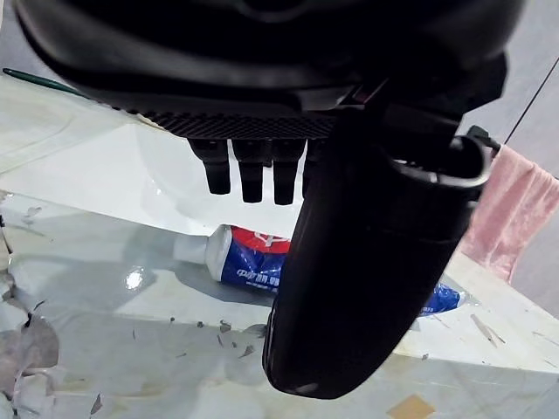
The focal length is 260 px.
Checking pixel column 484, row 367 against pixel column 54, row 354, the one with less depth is pixel column 54, row 354.
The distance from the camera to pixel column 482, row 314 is 10.2 inches.
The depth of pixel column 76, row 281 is 4.7 inches.
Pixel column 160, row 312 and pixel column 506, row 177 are 33.8 inches apart.
